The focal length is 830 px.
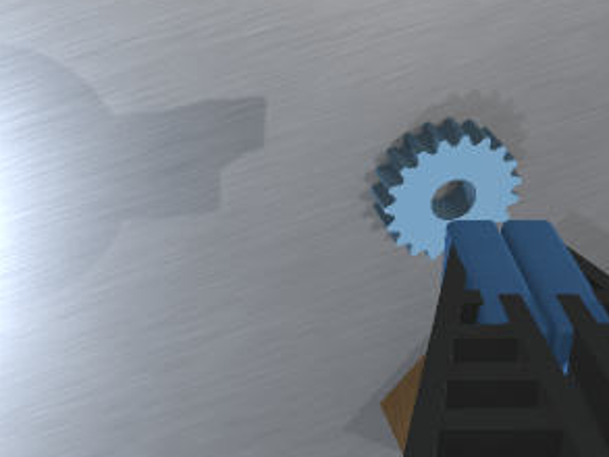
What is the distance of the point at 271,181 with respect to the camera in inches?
7.81

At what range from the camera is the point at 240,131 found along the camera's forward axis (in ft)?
0.617

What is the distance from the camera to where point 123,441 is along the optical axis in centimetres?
23.5

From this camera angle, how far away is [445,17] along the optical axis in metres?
0.185

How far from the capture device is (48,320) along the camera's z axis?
204 millimetres

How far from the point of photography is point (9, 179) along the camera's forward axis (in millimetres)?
180
